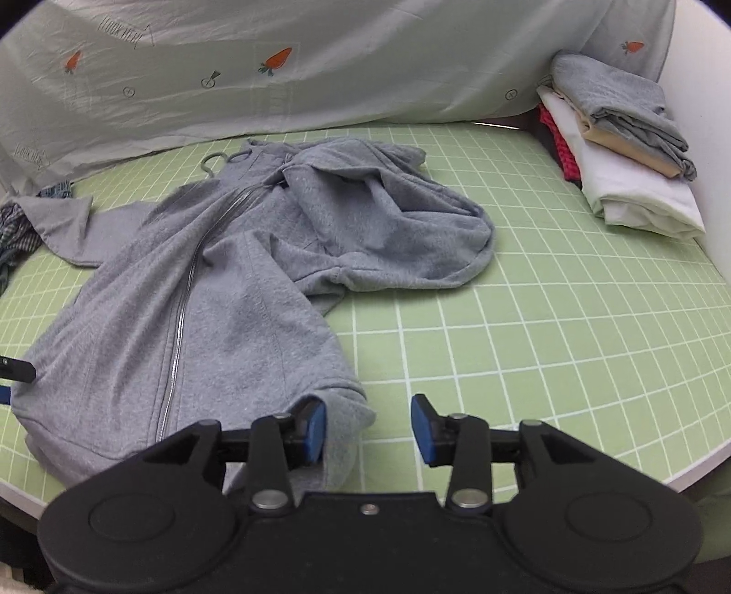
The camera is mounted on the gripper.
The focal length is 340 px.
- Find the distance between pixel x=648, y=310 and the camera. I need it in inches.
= 11.9
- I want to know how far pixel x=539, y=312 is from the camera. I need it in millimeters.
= 298
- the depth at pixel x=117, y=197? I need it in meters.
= 0.457
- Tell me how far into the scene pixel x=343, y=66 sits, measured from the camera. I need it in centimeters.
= 47.6
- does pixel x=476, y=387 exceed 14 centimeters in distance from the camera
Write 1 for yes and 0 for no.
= 1
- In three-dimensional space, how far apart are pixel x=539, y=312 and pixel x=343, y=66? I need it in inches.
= 20.2
